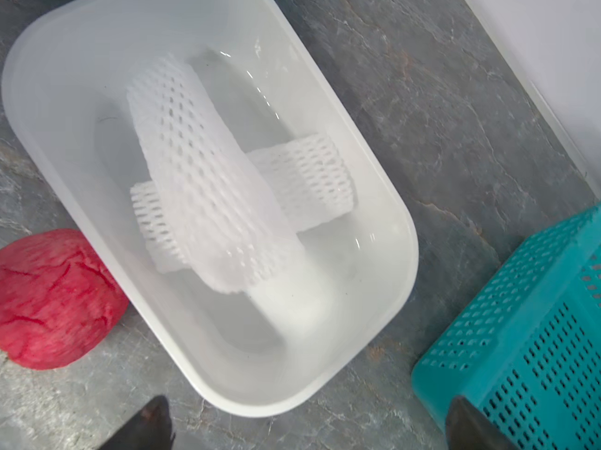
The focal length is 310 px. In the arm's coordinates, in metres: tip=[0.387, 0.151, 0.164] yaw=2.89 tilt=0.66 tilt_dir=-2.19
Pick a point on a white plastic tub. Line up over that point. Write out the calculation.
White plastic tub: at (258, 347)
Going straight down, the gripper lands at: (254, 340)
Error right in the picture ≈ 0.002 m
Error up in the picture ≈ -0.006 m
Picture right, in the arm's axes = (cos(yaw), sin(yaw)) = (cos(2.89), sin(2.89)) = (-0.969, 0.249)
Picture up, in the arm's axes = (-sin(yaw), cos(yaw)) = (-0.249, -0.969)
Move = error right × picture right + error up × picture up = 0.002 × (-0.969, 0.249) + (-0.006) × (-0.249, -0.969) = (0.000, 0.006) m
New position = tip + move = (0.387, 0.151) + (0.000, 0.006) = (0.387, 0.157) m
Length of the move = √(0.000² + 0.006²) = 0.006 m
Lined up before the move (within 0.02 m)? 0.006 < 0.02, so yes
